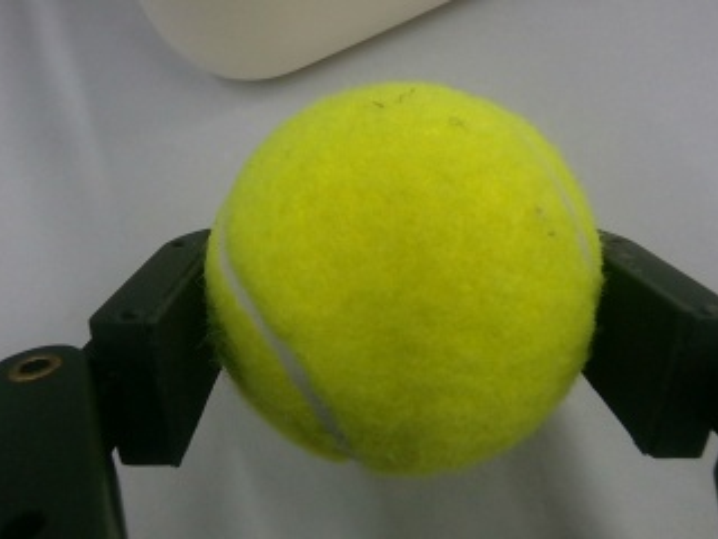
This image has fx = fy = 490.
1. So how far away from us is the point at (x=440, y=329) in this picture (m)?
0.069 m
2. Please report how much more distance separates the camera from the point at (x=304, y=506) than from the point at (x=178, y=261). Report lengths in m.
0.023 m
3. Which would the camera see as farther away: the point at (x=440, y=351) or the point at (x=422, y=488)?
the point at (x=422, y=488)
